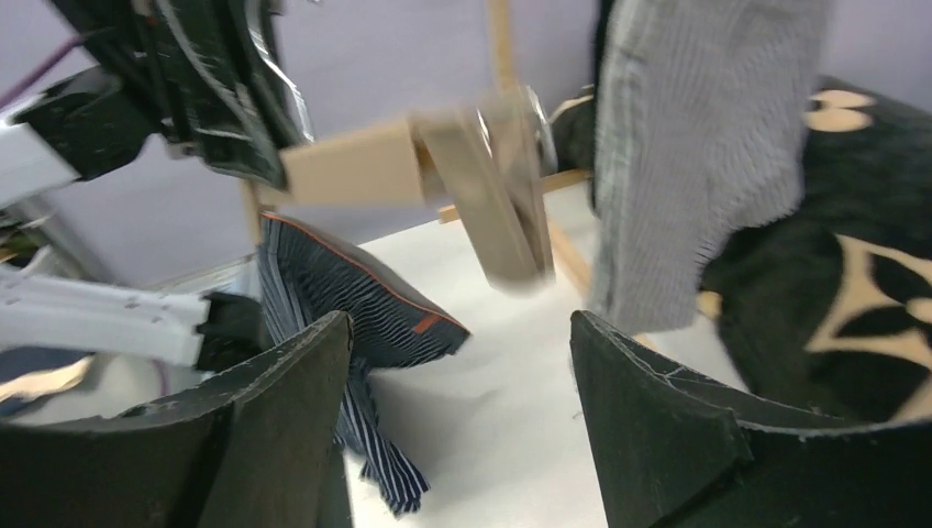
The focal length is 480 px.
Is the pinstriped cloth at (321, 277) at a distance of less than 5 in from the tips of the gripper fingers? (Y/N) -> N
